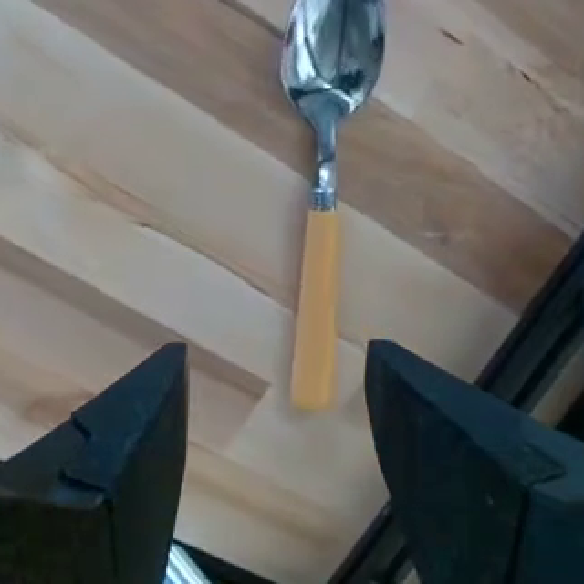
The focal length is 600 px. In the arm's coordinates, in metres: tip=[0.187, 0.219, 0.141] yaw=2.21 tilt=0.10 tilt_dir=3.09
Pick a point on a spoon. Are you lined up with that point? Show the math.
Spoon: pixel (333, 50)
Spot straight below the gripper: (230, 208)
Gap right in the picture ≈ 0.041 m
Gap up in the picture ≈ 0.065 m
Picture right, in the arm's axes = (cos(yaw), sin(yaw)) = (cos(2.21), sin(2.21)) = (-0.597, 0.803)
Picture up, in the arm's axes = (-sin(yaw), cos(yaw)) = (-0.803, -0.597)
Move = gap right * picture right + gap up * picture up = 0.041 * (-0.597, 0.803) + 0.065 * (-0.803, -0.597) = (-0.077, -0.006) m
New position = tip + move = (0.187, 0.219) + (-0.077, -0.006) = (0.110, 0.213) m
Length of the move = sqrt((-0.077)^2 + (-0.006)^2) = 0.077 m
Lined up (within 0.02 m)? 0.077 >= 0.02, so no
